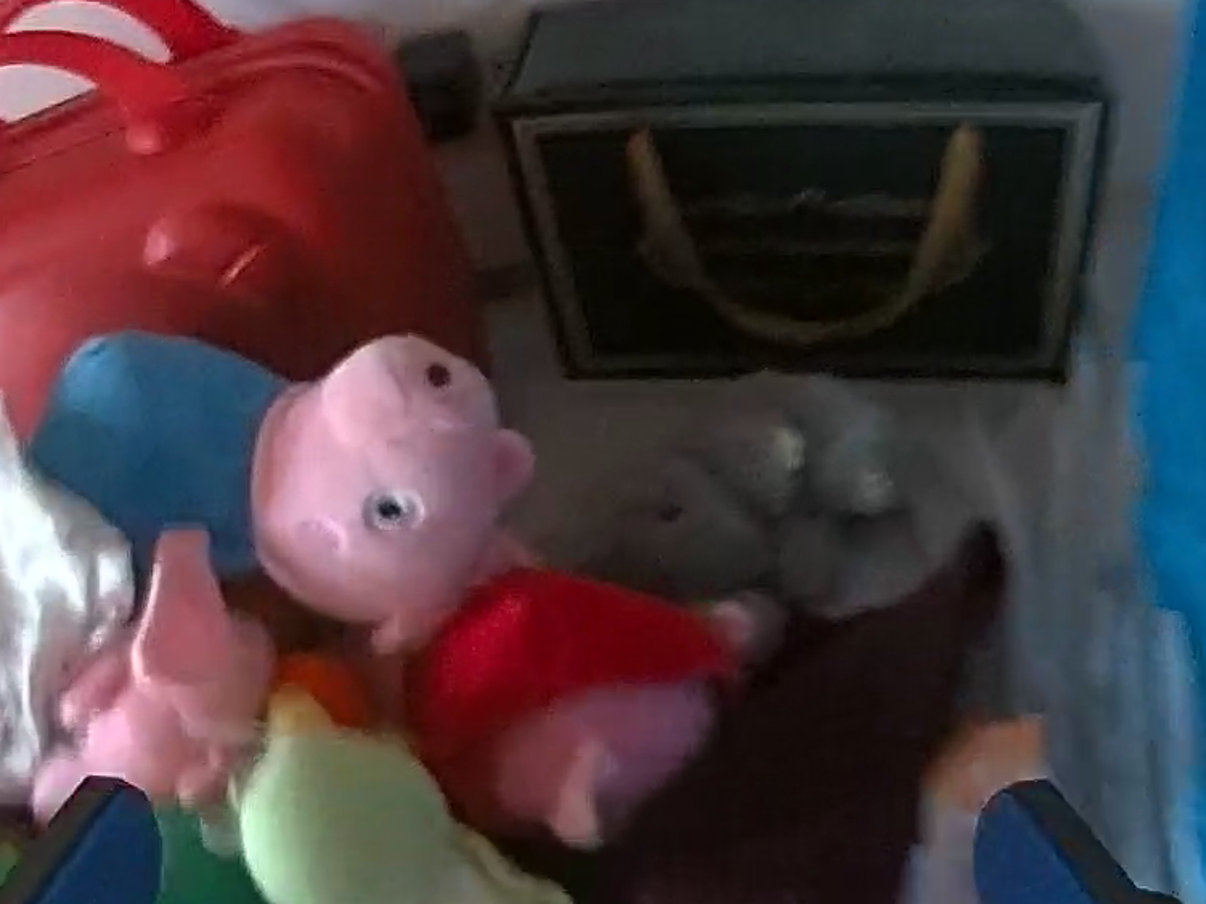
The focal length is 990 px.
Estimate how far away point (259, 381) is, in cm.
32.8
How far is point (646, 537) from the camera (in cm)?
37.0
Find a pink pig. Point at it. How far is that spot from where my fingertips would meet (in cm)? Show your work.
Where the fingertips would meet: at (581, 761), depth ≈ 12.9 cm
Pink pig: at (387, 469), depth ≈ 29.4 cm
Ahead = object depth - fingertip depth = 29.4 - 12.9 = 16.5 cm
Right of the fingertips ≈ -5.7 cm
Down from the fingertips ≈ -4.2 cm
Total distance = sqrt(ahead^2 + right^2 + down^2) = sqrt(16.5^2 + (-5.7)^2 + (-4.2)^2) = 18.0 cm
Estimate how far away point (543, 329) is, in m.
0.518
